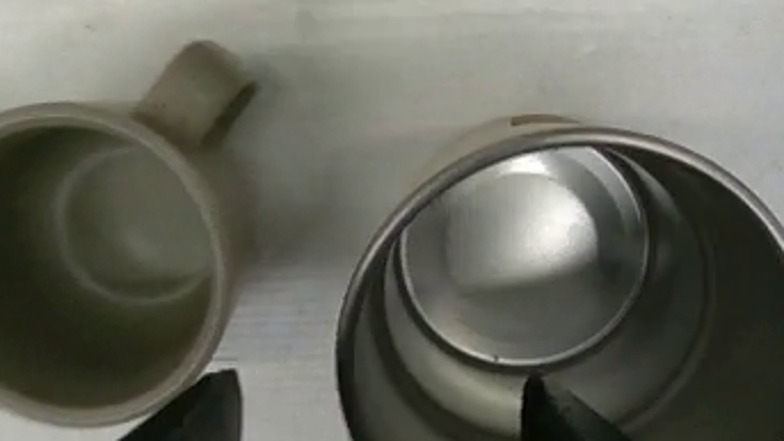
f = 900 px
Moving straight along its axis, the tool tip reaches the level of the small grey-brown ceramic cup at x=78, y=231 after 0.065 m.
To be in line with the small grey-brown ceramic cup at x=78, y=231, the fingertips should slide 0.074 m to the left.
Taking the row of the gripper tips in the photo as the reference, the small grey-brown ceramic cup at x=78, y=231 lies above it.
